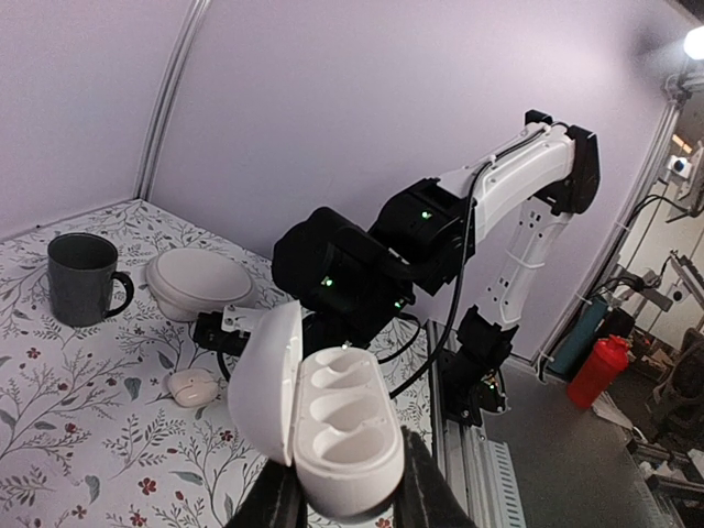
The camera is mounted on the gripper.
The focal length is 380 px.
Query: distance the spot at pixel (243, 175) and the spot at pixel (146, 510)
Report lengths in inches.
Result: 26.0in
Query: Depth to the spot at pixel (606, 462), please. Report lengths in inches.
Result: 20.4in
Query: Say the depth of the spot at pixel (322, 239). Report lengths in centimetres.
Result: 26.8cm
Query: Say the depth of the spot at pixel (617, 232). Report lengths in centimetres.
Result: 66.1cm
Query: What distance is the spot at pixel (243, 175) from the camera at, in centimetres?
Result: 76.4cm
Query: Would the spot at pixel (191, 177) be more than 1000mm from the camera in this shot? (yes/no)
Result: no
